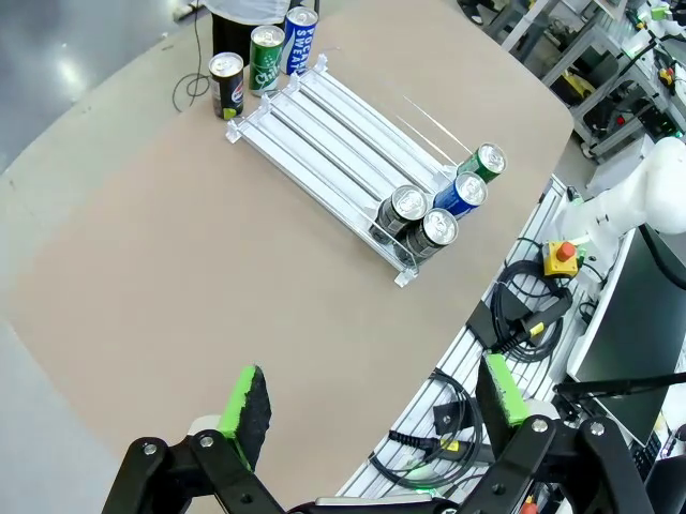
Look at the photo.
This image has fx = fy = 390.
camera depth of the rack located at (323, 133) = 64.0 cm
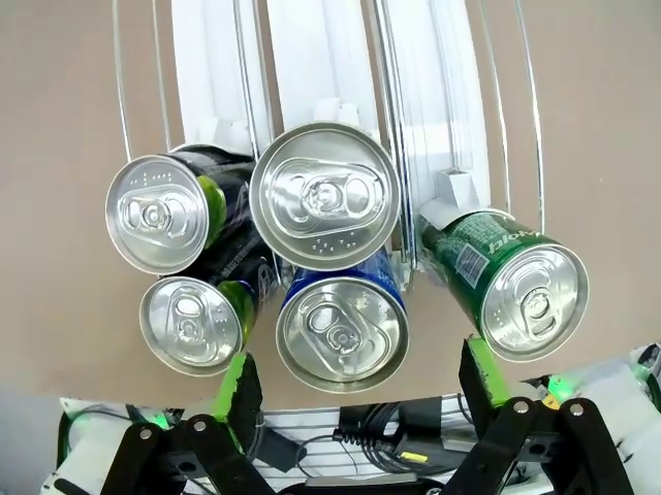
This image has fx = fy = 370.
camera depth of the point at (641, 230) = 26.1 cm
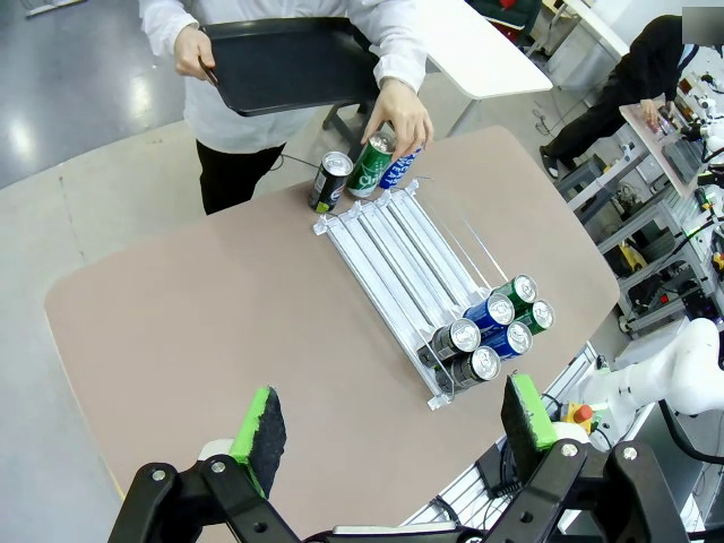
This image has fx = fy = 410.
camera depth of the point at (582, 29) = 292.2 cm
